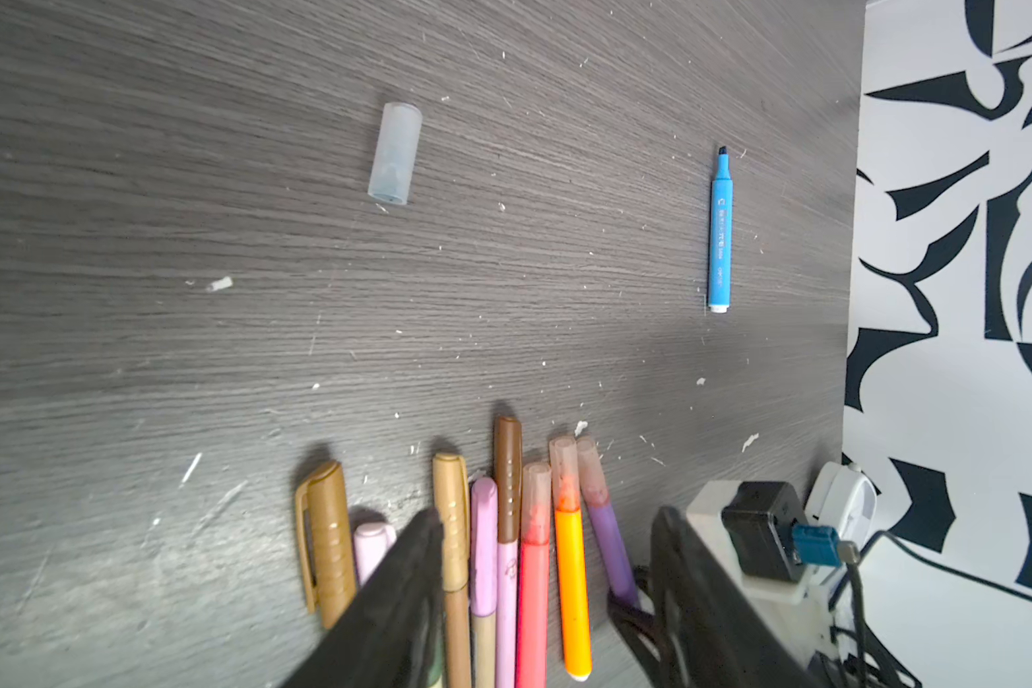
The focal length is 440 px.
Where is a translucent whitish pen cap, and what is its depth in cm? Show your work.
Location: (402, 117)
Edge pixels: (386, 202), (404, 103)
Apparent span = √((404 - 386)² + (202 - 103)²) = 101 px
Real span ≈ 3.8 cm
Depth = focal length × real span / apparent span = 440 × 3.8 / 101 = 16.6 cm
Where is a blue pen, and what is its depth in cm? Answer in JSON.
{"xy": [722, 187], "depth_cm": 34.8}
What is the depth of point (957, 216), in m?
0.578
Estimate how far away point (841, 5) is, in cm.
55.2
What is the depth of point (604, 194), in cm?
27.4
